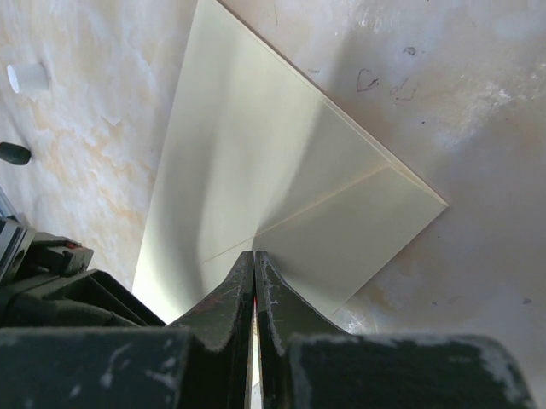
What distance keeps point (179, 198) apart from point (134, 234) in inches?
2.95

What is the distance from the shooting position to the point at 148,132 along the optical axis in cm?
18.8

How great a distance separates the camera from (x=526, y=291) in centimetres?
8.8

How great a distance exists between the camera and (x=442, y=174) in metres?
0.093

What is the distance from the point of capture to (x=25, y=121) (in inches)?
13.72

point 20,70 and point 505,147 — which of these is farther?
point 20,70

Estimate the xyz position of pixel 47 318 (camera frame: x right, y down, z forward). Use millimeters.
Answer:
(-68, 34, 108)

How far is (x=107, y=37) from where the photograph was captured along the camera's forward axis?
18.9cm

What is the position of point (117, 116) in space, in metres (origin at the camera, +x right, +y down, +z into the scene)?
(-0.089, -0.050, 0.209)

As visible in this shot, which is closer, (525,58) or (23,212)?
(525,58)

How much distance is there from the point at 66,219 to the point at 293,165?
11.98 inches

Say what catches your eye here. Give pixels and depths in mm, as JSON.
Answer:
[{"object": "envelope", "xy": [264, 162], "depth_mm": 136}, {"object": "small white cylinder", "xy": [27, 77], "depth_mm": 262}]

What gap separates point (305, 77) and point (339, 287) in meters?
0.071

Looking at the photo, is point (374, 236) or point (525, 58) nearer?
point (525, 58)

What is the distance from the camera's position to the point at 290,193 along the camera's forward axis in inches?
5.17

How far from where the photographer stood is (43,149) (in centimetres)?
33.2

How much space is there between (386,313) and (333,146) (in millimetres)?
56

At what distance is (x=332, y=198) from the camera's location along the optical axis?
0.119m
